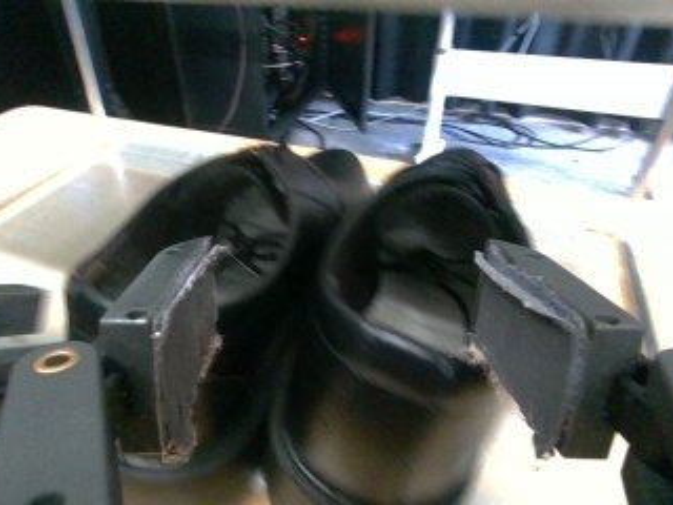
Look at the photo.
> Depth order question: does point <53, 295> come after point <41, 316> going away from the camera? Answer yes or no.
yes
> From this vantage point, how far off is point <644, 438>? (in centimeters) Roughly is fine.
approx. 7 centimetres
> What's the camera-distance offset of point <9, 139> beyond point <146, 356>? (in centimeters) Roughly is fine.
approx. 40 centimetres
